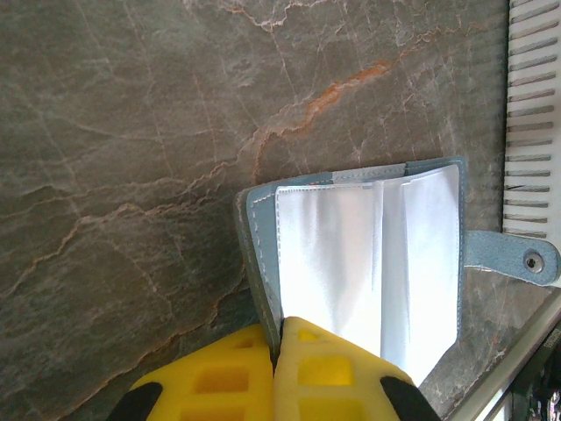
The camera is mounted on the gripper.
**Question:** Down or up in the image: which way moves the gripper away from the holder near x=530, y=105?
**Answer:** Down

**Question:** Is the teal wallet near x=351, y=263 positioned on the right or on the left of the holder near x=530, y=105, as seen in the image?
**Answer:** Left

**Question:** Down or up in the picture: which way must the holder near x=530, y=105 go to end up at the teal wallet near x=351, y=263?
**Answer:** Down

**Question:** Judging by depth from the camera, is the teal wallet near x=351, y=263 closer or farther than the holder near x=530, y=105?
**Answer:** Closer

